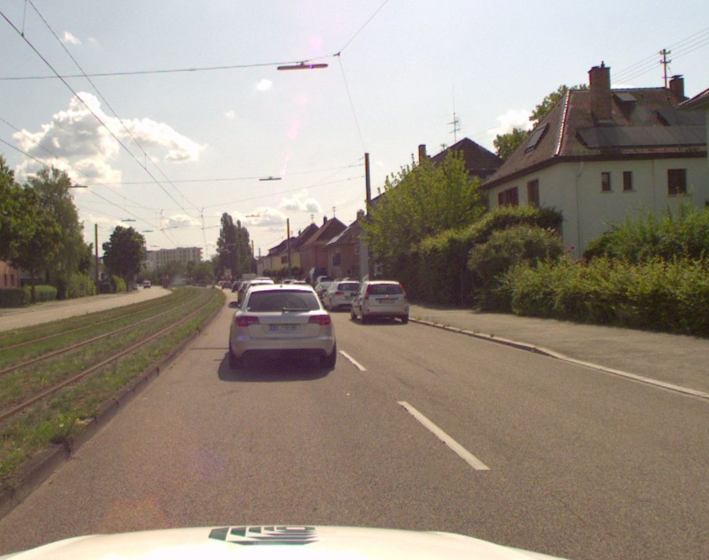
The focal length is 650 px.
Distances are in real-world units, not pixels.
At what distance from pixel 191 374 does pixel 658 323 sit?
11772 mm

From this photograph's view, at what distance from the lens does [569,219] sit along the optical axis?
3345cm

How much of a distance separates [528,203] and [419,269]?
22.0ft

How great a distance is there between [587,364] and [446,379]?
3.18m

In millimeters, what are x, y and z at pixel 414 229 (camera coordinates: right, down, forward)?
(3609, -3286, 44485)

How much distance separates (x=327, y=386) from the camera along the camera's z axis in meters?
9.65

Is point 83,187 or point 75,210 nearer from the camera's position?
point 83,187

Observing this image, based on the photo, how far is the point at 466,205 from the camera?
4168 cm

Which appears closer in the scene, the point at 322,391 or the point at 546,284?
the point at 322,391

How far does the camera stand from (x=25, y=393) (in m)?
7.67

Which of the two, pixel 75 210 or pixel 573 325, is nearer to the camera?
pixel 573 325

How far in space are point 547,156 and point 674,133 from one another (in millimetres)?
6462

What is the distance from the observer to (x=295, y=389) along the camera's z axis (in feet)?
30.0

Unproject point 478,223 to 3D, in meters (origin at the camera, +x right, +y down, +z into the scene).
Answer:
(5.81, -2.75, 33.68)

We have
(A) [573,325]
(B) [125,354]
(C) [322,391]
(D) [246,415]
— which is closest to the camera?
(D) [246,415]

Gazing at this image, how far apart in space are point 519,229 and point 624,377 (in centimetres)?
1846

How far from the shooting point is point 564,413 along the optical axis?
7780mm

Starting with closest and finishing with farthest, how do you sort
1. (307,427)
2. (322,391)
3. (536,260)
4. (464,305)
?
(307,427), (322,391), (536,260), (464,305)

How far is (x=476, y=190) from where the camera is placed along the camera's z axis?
46.1 meters

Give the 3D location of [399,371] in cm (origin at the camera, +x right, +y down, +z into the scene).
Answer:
(64, 150, 1105)

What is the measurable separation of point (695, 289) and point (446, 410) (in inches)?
402

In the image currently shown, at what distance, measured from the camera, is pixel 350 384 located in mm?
9640

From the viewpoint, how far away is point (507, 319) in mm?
22311
